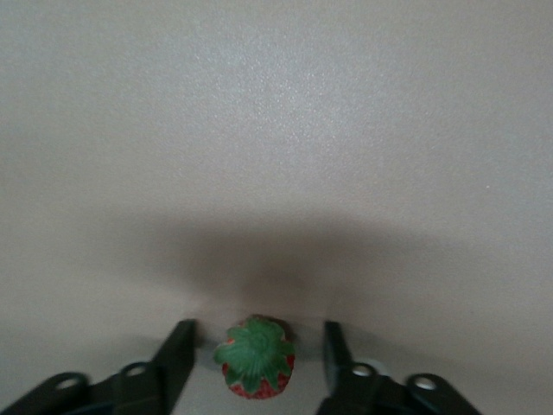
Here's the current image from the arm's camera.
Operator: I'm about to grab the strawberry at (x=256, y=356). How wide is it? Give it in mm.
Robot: 29 millimeters
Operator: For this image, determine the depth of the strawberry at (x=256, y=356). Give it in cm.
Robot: 13.2 centimeters
